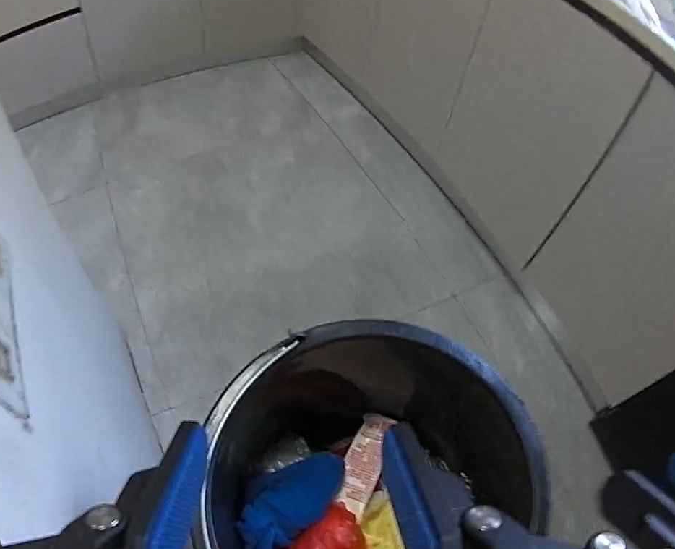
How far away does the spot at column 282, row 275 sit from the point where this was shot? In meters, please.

1.143 meters.

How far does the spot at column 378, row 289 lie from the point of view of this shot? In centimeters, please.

115.8 centimeters.

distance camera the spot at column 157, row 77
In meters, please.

1.579 meters.

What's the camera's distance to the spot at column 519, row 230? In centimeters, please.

111.1 centimeters.

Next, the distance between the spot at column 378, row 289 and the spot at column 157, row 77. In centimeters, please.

126.4 centimeters.

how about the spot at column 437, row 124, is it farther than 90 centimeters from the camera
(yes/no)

Yes.

